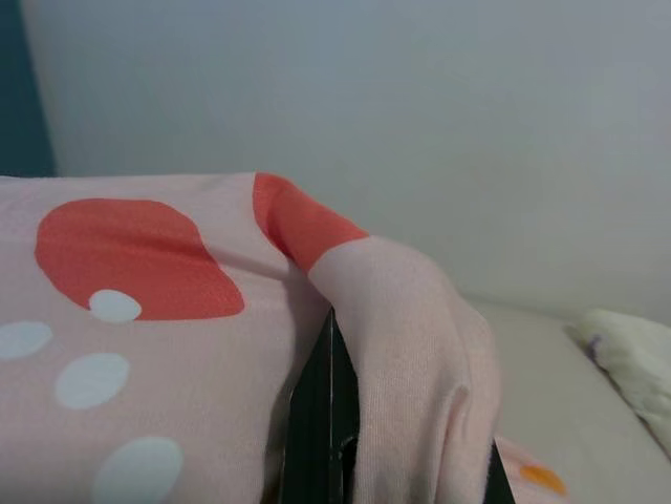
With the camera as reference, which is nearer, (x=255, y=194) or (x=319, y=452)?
(x=319, y=452)

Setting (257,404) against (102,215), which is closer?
(257,404)

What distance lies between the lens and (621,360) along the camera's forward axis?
0.764 m

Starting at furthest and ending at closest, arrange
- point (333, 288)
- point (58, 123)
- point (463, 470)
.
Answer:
point (58, 123), point (333, 288), point (463, 470)

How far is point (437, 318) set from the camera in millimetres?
78

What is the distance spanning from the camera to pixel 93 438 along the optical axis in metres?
0.066

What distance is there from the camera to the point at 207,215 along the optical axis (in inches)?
4.67

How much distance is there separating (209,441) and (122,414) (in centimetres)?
1.5

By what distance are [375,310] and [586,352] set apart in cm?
90.9

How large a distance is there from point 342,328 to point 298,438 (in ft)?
0.083

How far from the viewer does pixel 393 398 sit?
6.8 cm

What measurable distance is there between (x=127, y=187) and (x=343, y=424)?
91 millimetres

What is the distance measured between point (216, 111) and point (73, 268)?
0.757 m

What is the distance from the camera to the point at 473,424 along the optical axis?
6.7 centimetres

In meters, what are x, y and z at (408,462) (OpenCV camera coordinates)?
(0.011, 0.031, 0.063)

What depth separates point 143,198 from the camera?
0.116 meters

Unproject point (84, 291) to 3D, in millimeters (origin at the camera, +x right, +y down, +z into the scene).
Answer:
(-51, 9, 87)

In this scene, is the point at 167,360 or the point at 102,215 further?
the point at 102,215

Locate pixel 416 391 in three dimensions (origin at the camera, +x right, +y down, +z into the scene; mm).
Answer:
(13, 22, 68)

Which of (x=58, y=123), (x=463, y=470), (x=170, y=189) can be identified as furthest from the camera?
(x=58, y=123)

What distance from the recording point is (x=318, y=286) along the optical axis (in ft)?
0.332

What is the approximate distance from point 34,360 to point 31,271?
0.084 feet

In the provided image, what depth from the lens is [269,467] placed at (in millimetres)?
74
